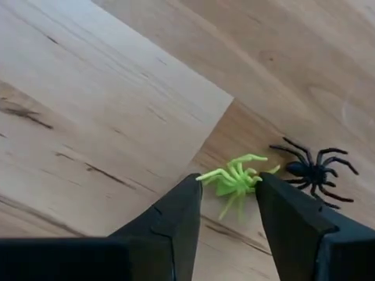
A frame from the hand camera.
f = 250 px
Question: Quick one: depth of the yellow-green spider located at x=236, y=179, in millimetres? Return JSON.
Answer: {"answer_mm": 105}

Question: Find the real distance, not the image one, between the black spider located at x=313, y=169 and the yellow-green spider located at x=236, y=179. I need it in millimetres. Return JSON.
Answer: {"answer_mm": 32}

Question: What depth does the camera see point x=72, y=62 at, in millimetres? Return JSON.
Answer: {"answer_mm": 97}

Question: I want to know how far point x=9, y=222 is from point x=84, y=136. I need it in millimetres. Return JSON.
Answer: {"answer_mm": 56}

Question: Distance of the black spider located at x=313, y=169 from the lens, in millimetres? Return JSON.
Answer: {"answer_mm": 100}

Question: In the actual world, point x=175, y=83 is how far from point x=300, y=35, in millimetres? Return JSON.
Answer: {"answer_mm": 49}

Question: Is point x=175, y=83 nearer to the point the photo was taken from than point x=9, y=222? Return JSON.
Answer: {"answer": true}

